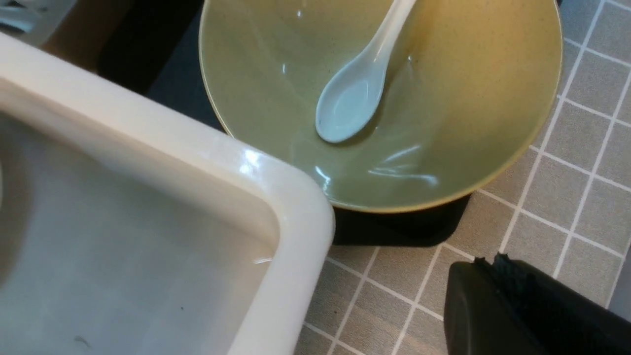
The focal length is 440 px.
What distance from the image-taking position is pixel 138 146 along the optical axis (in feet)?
0.748

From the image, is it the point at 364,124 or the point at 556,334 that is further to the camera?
the point at 364,124

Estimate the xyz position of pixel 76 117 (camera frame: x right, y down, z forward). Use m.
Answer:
(-0.126, -0.035, 0.234)

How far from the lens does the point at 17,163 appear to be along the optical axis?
1.232 feet

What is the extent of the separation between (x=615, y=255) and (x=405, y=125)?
0.575ft

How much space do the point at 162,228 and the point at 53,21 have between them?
0.532 ft

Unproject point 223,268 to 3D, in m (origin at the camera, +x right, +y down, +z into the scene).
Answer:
(-0.072, 0.065, 0.338)

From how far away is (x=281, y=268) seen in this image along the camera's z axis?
192 mm

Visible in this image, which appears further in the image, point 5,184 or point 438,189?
point 5,184

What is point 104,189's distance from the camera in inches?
14.30

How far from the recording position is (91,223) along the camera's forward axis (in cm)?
35.8

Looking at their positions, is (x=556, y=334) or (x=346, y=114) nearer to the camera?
(x=556, y=334)

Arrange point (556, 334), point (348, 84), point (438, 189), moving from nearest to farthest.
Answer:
point (556, 334)
point (438, 189)
point (348, 84)

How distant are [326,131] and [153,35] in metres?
0.180

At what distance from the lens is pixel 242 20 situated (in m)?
0.322

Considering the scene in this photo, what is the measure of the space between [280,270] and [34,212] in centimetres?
27.6

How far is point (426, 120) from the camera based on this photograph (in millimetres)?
345

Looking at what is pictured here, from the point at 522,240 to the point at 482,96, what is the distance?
109 millimetres

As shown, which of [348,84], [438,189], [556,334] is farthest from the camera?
[348,84]

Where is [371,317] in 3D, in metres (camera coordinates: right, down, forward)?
(0.039, 0.097, 0.322)

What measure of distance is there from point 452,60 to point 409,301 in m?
0.184

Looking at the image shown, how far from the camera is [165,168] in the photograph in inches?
9.85

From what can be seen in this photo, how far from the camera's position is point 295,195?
0.652 ft
